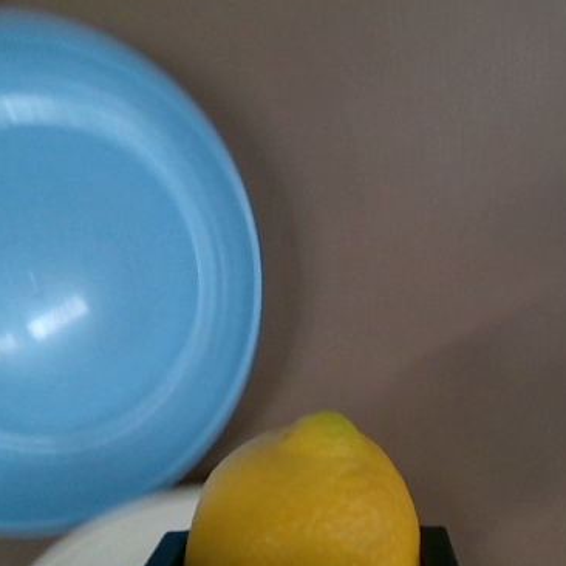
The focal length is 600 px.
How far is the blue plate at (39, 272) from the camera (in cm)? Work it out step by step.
Physical size ≈ 19.5 cm
Opposite edges: (53, 23), (53, 532)
Size in the image = 532 − 23 = 509 px
Depth = focal length × physical size ÷ size in the image = 600 × 19.5 ÷ 509 = 23.0 cm
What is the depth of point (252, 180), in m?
0.251
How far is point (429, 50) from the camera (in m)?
0.247
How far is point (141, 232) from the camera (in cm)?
24.1
